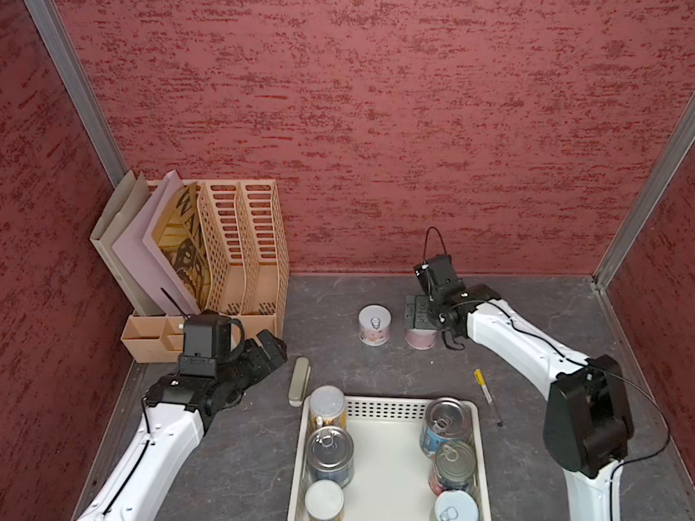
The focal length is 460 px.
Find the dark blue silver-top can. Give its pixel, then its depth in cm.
(329, 447), 81.5 cm
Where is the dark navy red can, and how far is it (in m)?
(456, 468), 0.798 m
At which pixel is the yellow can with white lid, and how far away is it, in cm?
(327, 408), 82.7 cm
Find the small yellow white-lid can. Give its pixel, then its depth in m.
(324, 501), 0.786 m
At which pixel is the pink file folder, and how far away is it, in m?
(146, 272), 0.958 m
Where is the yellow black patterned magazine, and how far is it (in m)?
(181, 233), 1.015 m
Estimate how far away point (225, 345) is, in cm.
65.2
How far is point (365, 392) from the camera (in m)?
1.019
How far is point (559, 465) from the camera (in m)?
0.584
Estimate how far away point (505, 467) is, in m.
0.911
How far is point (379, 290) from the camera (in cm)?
120.9
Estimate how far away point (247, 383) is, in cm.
73.5
